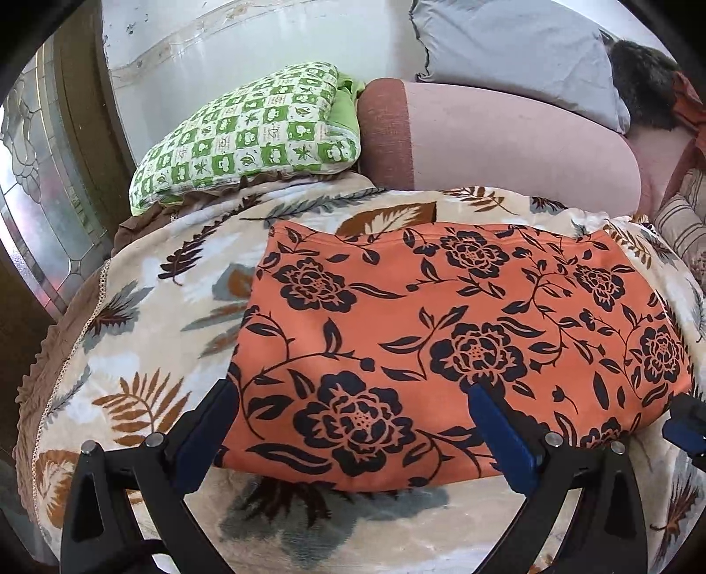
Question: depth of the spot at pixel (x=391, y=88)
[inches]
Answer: 16 inches

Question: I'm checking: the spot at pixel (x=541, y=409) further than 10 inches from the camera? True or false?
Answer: false

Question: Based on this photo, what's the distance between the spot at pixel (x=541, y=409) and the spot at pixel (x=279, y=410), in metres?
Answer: 0.17 metres

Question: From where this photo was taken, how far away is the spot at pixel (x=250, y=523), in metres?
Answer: 0.12 metres

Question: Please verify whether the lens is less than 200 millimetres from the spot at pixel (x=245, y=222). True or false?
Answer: false

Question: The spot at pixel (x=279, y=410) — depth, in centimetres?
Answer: 16 centimetres

